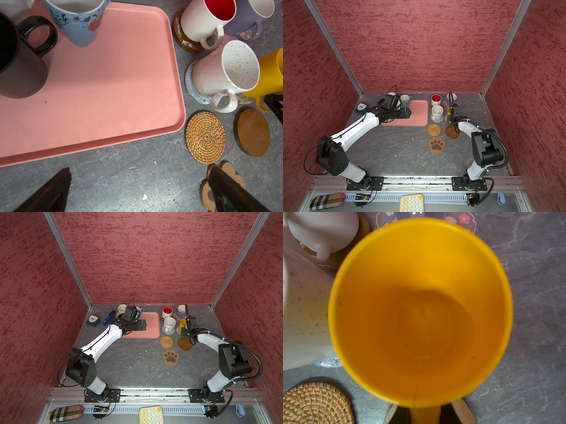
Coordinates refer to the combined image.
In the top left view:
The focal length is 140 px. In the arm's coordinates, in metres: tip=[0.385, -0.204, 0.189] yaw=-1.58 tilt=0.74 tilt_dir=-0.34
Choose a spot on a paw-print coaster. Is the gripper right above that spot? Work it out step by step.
Paw-print coaster: pixel (204, 191)
Going straight down, the gripper lands at: (111, 146)
Offset right in the image ≈ 0.193 m
Offset up in the image ≈ -0.090 m
Image right, in the arm's axes = (cos(yaw), sin(yaw)) = (cos(-1.58), sin(-1.58)) = (-0.009, -1.000)
Image up, in the arm's axes = (-sin(yaw), cos(yaw)) = (1.000, -0.009)
Move = offset right × image right + offset up × image up = 0.193 × (-0.009, -1.000) + (-0.090) × (1.000, -0.009) = (-0.092, -0.192) m
Target = tip + move = (0.385, -0.204) + (-0.092, -0.192) = (0.293, -0.396) m
Length of the move = √((-0.092)² + (-0.192)²) = 0.213 m
Lined up (within 0.02 m)? 0.213 ≥ 0.02, so no
